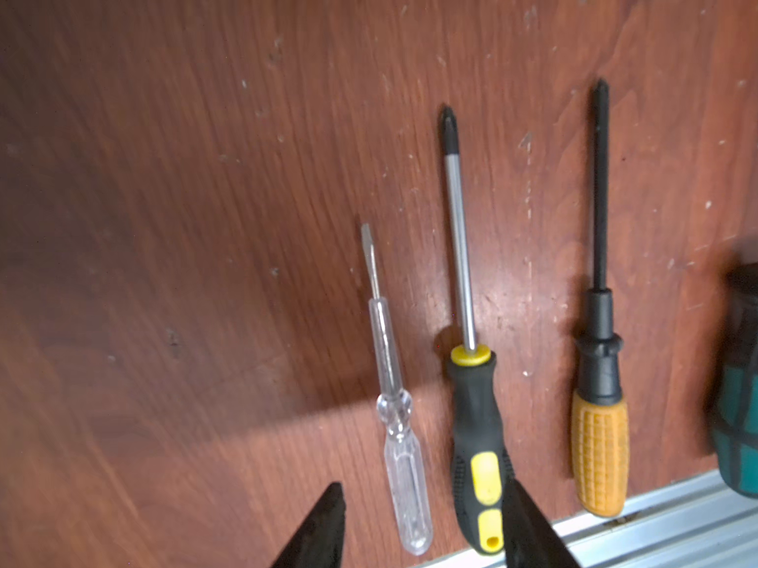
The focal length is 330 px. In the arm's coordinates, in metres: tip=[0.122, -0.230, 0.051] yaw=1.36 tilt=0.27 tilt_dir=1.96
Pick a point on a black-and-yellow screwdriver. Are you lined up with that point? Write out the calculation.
Black-and-yellow screwdriver: pixel (481, 466)
Going straight down, the gripper lands at: (408, 408)
Offset right in the image ≈ 0.024 m
Offset up in the image ≈ -0.016 m
Image right, in the arm's axes = (cos(yaw), sin(yaw)) = (cos(1.36), sin(1.36)) = (0.209, 0.978)
Image up, in the arm's axes = (-sin(yaw), cos(yaw)) = (-0.978, 0.209)
Move = offset right × image right + offset up × image up = 0.024 × (0.209, 0.978) + (-0.016) × (-0.978, 0.209) = (0.021, 0.020) m
New position = tip + move = (0.122, -0.230) + (0.021, 0.020) = (0.143, -0.210) m
Length of the move = √(0.021² + 0.020²) = 0.029 m
Lined up (within 0.02 m)? 0.029 ≥ 0.02, so no
